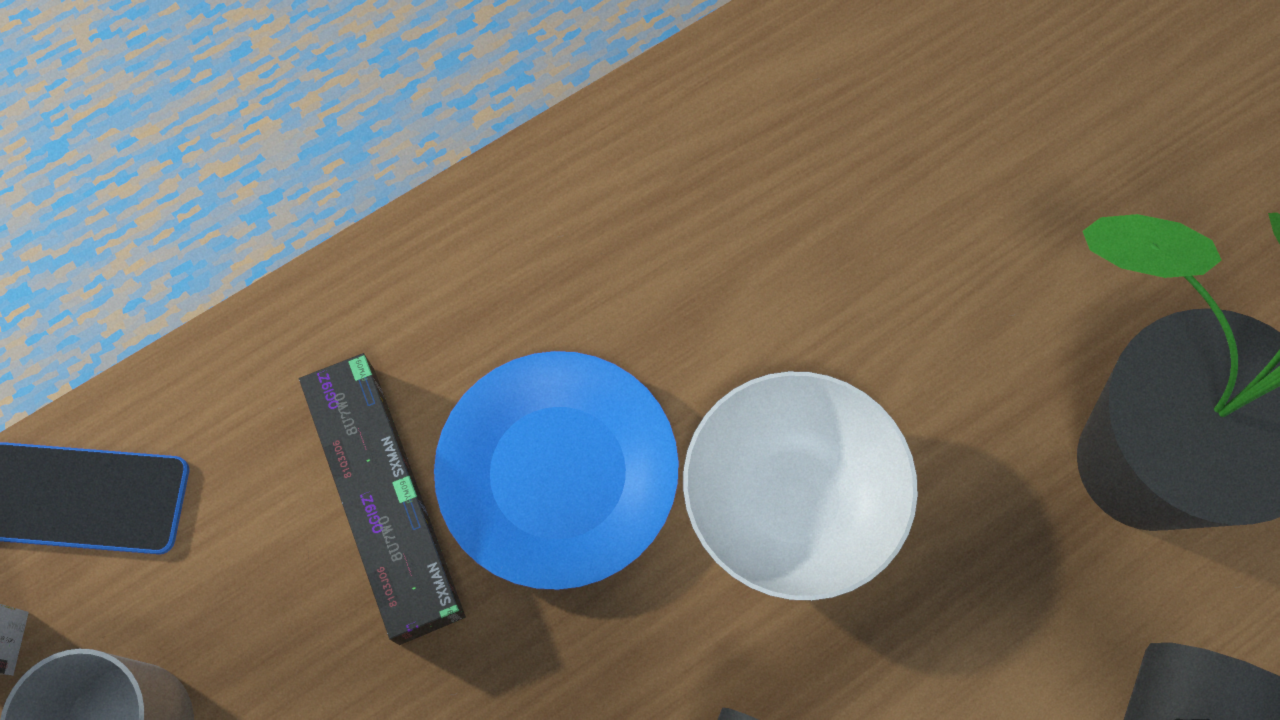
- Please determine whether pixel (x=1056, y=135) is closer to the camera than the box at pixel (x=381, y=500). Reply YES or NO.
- NO
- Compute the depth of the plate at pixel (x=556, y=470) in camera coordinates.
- 91.8 centimetres
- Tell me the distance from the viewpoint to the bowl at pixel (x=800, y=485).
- 91.3 centimetres
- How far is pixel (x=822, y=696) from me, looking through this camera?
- 86.9 centimetres
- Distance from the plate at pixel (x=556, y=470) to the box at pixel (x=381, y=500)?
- 12.8 centimetres
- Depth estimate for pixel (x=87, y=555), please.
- 90.4 centimetres
